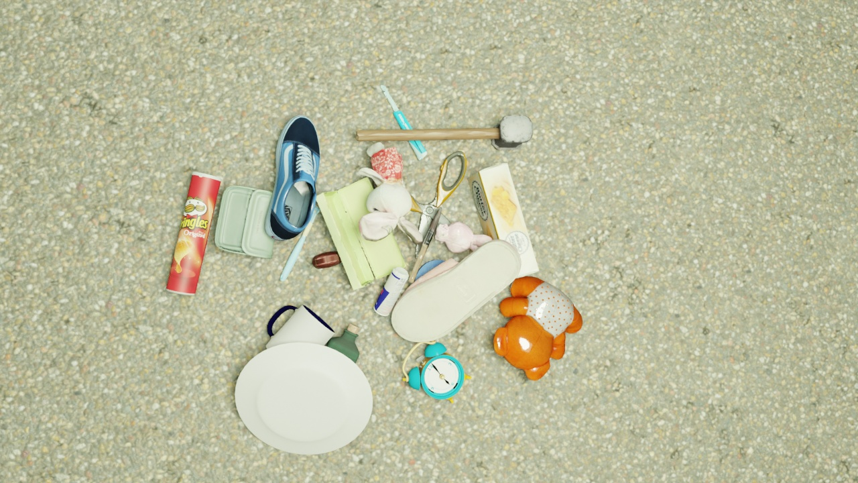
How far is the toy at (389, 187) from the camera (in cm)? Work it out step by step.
Opposite edges: (377, 142), (380, 240)
Real size across the view ≈ 17.6 cm
Apparent size = √((380 - 377)² + (240 - 142)²) = 98 px
Focal length ≈ 620 px
Depth = focal length · real size / apparent size = 620 · 17.6 / 98 = 111.3 cm
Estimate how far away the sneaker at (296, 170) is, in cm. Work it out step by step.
Opposite edges: (304, 116), (286, 239)
Real size across the view ≈ 22.0 cm
Apparent size = √((304 - 286)² + (239 - 116)²) = 124 px
Depth = focal length · real size / apparent size = 620 · 22.0 / 124 = 110.0 cm
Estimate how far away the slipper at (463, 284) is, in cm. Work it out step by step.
Opposite edges: (398, 334), (510, 244)
Real size across the view ≈ 26.3 cm
Apparent size = √((510 - 398)² + (334 - 244)²) = 144 px
Depth = focal length · real size / apparent size = 620 · 26.3 / 144 = 113.2 cm
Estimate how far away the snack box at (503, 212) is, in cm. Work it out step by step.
Opposite edges: (486, 167), (519, 276)
Real size across the view ≈ 21.3 cm
Apparent size = √((519 - 486)² + (276 - 167)²) = 114 px
Depth = focal length · real size / apparent size = 620 · 21.3 / 114 = 115.8 cm
